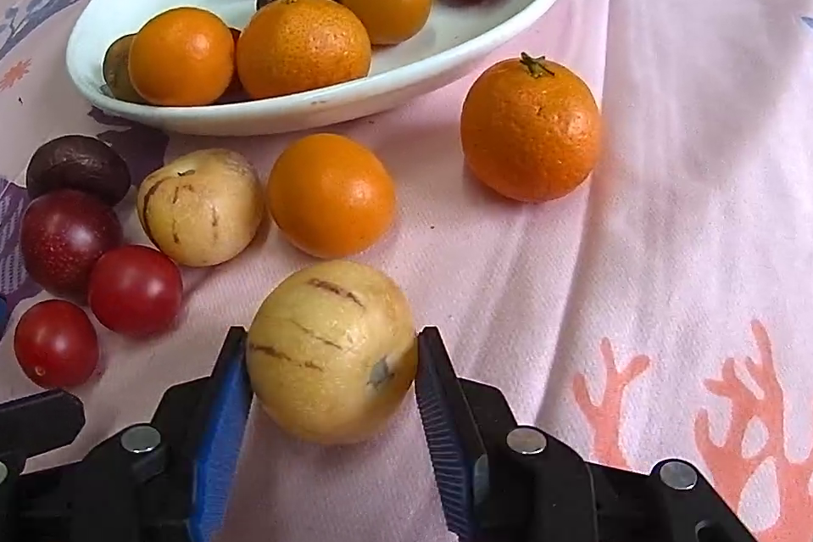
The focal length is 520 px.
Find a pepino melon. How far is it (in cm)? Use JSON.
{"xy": [332, 352], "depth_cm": 9.8}
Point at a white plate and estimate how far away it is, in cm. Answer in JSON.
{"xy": [502, 39], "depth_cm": 15.8}
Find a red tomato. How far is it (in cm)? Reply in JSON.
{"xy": [57, 343], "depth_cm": 13.8}
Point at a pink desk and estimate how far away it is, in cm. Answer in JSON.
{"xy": [756, 226], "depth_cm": 12.5}
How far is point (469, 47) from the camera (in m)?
0.15
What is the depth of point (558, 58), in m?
0.20
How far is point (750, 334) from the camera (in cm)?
10.9
